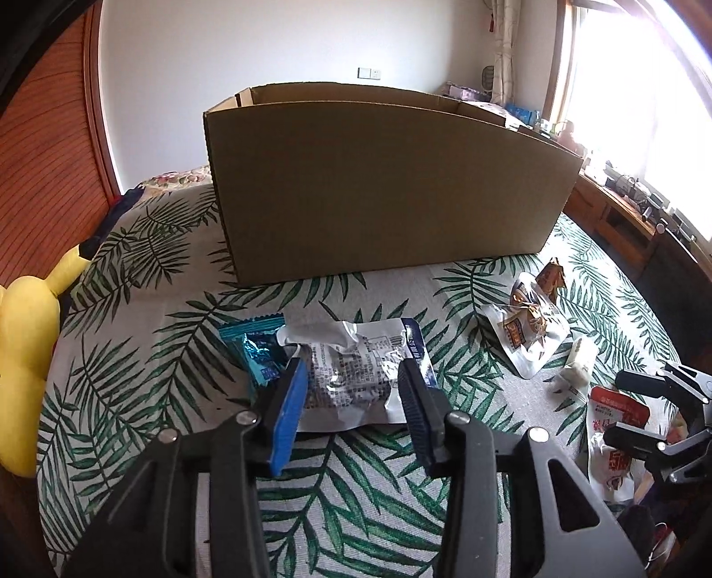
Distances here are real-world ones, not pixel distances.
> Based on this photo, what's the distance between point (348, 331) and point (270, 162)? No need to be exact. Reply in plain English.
In the real scene, point (348, 331) and point (270, 162) are separated by 10 cm, point to point.
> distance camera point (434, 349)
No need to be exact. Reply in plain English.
The camera sees point (434, 349) at a depth of 16 cm.
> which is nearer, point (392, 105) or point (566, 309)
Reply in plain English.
Comparing point (392, 105) and point (566, 309), the smaller distance from the camera belongs to point (392, 105).
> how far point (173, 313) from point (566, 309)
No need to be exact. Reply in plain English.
A straight line from point (173, 313) to point (566, 309) would be 33 cm long.
